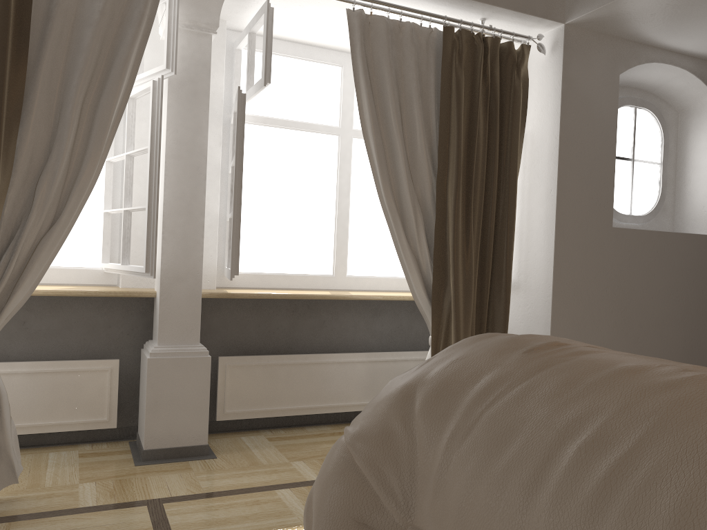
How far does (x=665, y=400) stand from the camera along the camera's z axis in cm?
61

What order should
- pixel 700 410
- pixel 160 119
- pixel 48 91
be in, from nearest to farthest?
pixel 700 410 < pixel 48 91 < pixel 160 119

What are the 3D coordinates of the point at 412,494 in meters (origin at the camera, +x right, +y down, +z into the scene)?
(0.08, 0.29, 0.78)

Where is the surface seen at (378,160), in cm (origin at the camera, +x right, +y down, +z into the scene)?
(12, -51, 301)

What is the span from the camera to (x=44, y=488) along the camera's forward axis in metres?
2.54

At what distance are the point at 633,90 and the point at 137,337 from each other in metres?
3.29

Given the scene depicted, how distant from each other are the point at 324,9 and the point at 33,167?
5.43ft

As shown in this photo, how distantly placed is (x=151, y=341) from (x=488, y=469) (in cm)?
270

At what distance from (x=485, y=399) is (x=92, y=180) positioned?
220 cm

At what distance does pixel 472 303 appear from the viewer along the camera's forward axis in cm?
311

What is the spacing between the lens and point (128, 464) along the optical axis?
286cm

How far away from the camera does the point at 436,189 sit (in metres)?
3.09

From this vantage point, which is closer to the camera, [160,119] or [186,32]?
[160,119]

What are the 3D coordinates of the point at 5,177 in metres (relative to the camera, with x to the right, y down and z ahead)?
(-1.31, -0.33, 2.31)

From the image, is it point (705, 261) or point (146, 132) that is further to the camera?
point (705, 261)

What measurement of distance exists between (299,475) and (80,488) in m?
0.93

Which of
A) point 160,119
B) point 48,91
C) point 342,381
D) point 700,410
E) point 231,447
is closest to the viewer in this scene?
point 700,410

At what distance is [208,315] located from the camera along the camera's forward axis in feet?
11.2

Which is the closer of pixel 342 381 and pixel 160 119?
pixel 160 119

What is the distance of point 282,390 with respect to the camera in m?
3.49

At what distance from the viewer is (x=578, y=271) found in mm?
3335

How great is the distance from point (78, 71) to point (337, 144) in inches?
67.9

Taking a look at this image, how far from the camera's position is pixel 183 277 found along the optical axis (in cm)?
300
